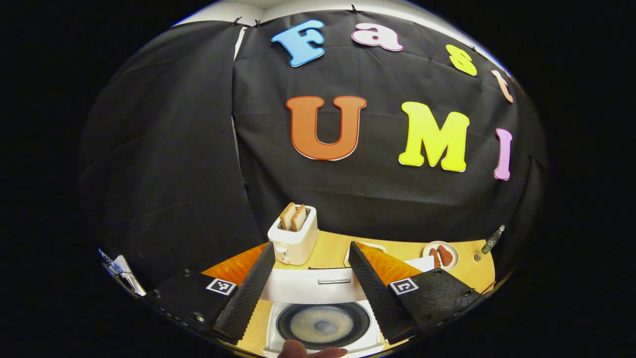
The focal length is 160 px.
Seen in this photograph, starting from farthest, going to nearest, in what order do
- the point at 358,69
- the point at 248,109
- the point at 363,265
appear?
the point at 248,109 > the point at 358,69 > the point at 363,265

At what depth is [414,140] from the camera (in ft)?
1.649

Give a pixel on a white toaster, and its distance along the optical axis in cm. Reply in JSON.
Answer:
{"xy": [293, 236], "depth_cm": 43.4}

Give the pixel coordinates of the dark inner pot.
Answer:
(323, 326)

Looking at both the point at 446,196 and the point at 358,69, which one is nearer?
the point at 358,69

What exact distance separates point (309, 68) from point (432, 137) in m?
0.575

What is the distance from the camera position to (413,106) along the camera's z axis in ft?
1.474

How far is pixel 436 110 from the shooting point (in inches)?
16.56

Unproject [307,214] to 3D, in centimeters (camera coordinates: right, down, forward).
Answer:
(-3.5, 12.7, 54.7)

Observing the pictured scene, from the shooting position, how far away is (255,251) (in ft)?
0.411

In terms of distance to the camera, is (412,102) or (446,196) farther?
(446,196)

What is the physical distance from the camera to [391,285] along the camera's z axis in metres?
0.065

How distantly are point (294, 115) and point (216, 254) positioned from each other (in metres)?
0.861

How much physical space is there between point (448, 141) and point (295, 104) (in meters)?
0.640

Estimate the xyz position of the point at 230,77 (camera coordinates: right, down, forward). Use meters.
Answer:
(-0.393, -0.541, 0.487)

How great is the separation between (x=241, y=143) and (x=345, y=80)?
21.52 inches

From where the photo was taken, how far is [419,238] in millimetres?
644

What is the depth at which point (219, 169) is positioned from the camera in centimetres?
60.3

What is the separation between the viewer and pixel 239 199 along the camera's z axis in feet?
2.362
